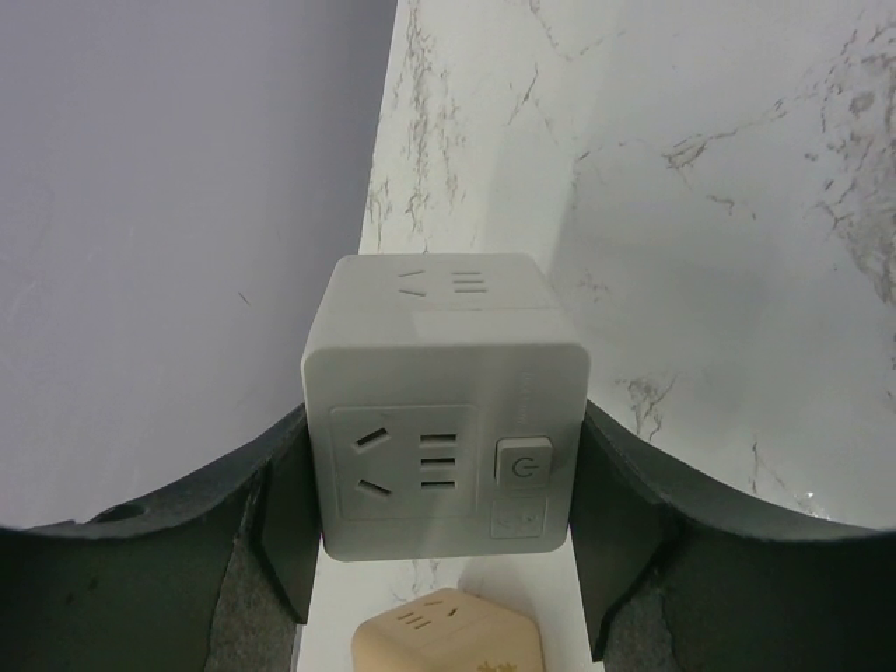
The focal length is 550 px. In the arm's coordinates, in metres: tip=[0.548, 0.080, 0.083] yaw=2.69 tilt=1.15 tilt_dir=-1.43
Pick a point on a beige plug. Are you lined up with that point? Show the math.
Beige plug: pixel (450, 630)
Spot straight below the gripper: (594, 389)
Gap right in the picture ≈ -0.049 m
Gap up in the picture ≈ -0.097 m
Picture right, in the arm's axes = (cos(yaw), sin(yaw)) = (cos(2.69), sin(2.69)) = (-0.900, 0.436)
Picture up, in the arm's axes = (-sin(yaw), cos(yaw)) = (-0.436, -0.900)
Move = gap right · picture right + gap up · picture up = -0.049 · (-0.900, 0.436) + (-0.097) · (-0.436, -0.900) = (0.086, 0.066) m
Target = tip + move = (0.548, 0.080) + (0.086, 0.066) = (0.634, 0.146) m
Length of the move = √(0.086² + 0.066²) = 0.108 m
Lined up (within 0.02 m)? 0.108 ≥ 0.02, so no
